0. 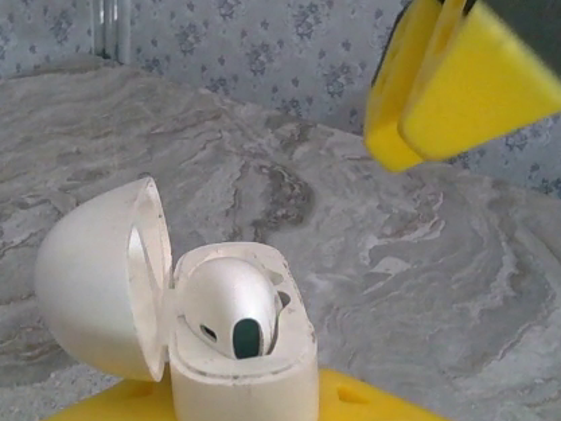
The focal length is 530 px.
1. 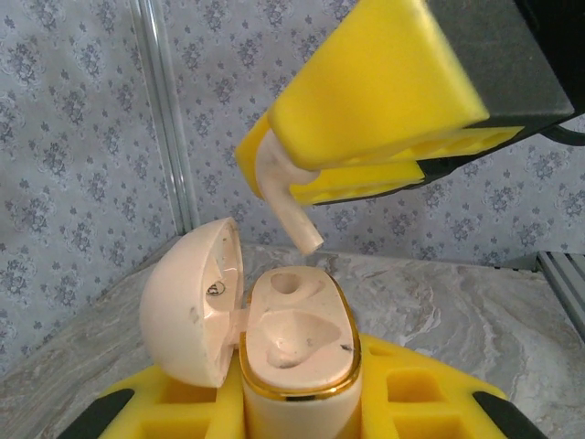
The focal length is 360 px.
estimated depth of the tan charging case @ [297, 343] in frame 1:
0.067 meters
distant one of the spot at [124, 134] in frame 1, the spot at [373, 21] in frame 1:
The spot at [124, 134] in frame 1
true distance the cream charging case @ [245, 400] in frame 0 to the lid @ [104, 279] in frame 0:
0.022 meters
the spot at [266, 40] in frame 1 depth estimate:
0.637 meters
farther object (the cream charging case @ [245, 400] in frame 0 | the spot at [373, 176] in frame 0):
The spot at [373, 176] in frame 0
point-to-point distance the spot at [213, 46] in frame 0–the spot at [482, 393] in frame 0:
0.587 meters
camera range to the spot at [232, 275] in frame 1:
0.086 meters
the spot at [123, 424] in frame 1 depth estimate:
0.053 meters
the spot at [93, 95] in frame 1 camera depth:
0.583 meters
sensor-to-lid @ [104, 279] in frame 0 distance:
0.062 meters
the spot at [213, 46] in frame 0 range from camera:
0.754 meters
